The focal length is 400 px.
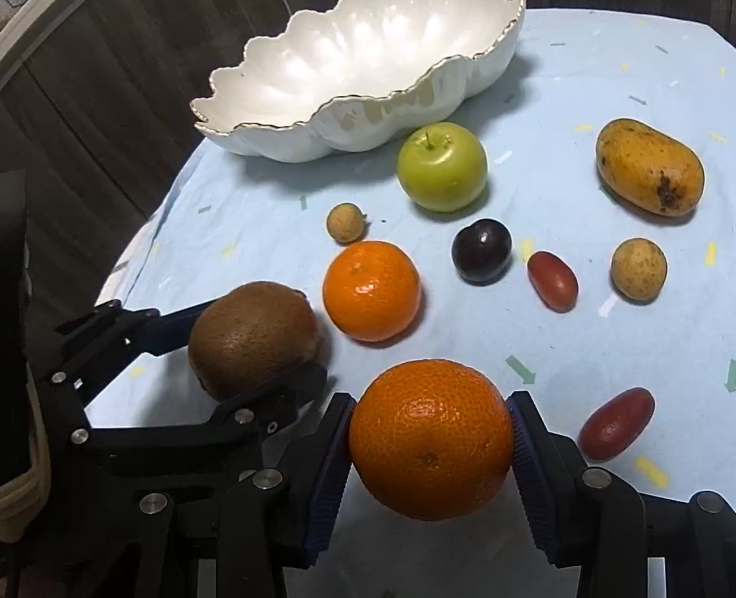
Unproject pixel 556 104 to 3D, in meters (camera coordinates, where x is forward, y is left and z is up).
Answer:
(0.237, -0.129, 0.139)

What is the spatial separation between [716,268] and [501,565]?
0.162 m

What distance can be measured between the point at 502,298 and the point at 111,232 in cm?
73.4

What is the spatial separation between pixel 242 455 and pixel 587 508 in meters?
0.101

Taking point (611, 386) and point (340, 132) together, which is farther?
point (340, 132)

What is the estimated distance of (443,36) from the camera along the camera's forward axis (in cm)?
32.4

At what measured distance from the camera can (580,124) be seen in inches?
8.59

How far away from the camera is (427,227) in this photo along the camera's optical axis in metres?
0.215

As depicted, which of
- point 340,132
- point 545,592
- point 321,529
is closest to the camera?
point 321,529

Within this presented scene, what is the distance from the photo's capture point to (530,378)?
0.148m

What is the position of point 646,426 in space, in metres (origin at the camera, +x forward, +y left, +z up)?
(0.118, -0.103, -0.049)

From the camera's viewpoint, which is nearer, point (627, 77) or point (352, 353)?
point (352, 353)

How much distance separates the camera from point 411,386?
10.1 cm

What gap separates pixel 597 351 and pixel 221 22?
2.008ft

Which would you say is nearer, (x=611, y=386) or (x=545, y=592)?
(x=545, y=592)

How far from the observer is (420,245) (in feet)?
0.688

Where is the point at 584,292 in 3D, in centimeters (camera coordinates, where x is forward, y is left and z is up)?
(15.9, -9.6, 0.3)

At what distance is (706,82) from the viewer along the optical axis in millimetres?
198

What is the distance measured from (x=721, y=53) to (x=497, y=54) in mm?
252

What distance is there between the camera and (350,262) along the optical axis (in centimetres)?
17.3

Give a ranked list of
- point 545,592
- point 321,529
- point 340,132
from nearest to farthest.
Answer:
point 321,529 → point 545,592 → point 340,132

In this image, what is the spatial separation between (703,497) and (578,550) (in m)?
0.031

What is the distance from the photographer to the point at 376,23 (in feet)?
1.168
